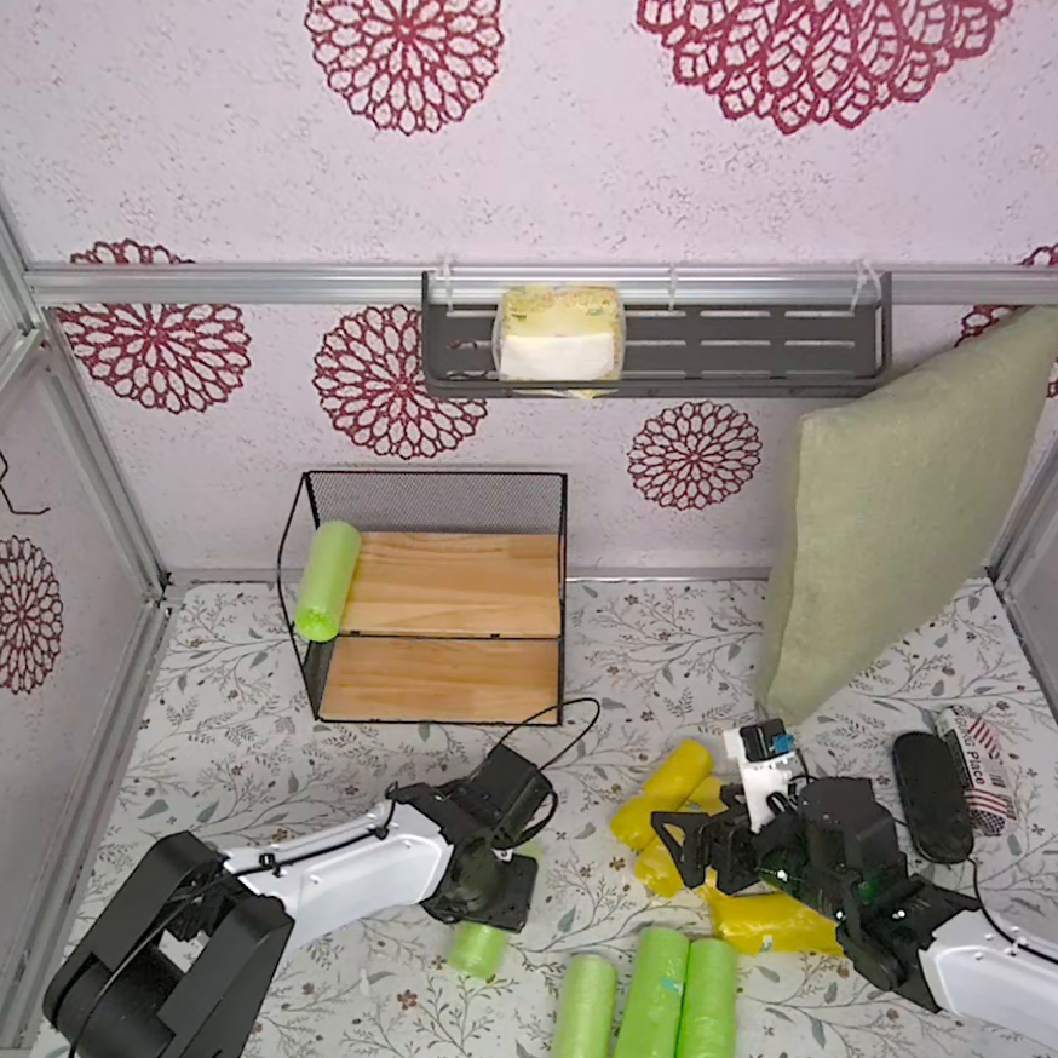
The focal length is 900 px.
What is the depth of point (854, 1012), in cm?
86.5
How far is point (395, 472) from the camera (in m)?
1.169
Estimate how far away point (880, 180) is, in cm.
88.8
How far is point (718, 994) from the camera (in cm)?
83.8
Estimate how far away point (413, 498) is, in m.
1.172
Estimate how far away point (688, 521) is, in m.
1.231
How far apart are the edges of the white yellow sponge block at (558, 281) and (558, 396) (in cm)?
11.5
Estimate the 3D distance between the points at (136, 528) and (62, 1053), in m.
0.649
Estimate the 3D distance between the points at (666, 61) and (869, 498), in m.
0.435
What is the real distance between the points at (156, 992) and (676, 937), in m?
0.543
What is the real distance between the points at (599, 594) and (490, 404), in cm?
29.3
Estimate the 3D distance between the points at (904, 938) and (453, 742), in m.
0.571
